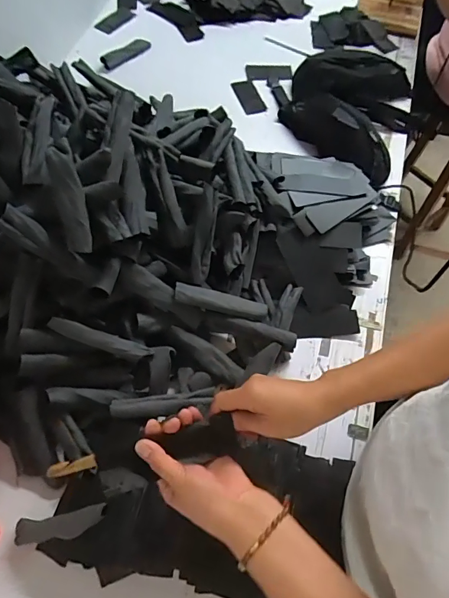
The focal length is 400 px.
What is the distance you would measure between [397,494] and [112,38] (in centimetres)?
124.2

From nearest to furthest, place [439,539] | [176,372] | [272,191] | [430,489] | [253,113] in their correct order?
[439,539] → [430,489] → [176,372] → [272,191] → [253,113]

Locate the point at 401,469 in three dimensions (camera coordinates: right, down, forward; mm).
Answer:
(138, 133, 317)

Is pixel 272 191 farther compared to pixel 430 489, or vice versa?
pixel 272 191

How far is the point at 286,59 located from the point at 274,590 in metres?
1.14

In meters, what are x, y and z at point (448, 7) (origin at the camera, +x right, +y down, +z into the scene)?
(0.533, -0.693, 0.975)

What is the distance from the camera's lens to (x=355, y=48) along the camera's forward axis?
1.05 m

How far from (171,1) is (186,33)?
5.14 inches

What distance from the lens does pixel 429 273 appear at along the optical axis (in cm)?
177.6

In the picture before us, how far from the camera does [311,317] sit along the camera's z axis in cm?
72.1

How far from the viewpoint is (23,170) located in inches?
20.93

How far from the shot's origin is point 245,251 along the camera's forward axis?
708 millimetres

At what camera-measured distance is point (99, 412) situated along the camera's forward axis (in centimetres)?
59.9

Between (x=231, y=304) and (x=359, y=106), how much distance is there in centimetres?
61.8

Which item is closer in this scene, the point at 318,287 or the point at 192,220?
the point at 192,220

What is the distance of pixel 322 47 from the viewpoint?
107.5 centimetres

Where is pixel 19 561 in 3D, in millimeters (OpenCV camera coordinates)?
(-271, 346, 528)

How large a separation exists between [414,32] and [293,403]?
3.987 feet

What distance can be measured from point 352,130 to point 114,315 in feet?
2.11

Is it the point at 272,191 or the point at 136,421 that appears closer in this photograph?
the point at 136,421

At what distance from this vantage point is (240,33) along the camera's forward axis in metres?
1.09

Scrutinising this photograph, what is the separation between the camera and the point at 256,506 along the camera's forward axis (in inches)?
15.51

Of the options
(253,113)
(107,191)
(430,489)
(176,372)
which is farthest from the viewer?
(253,113)
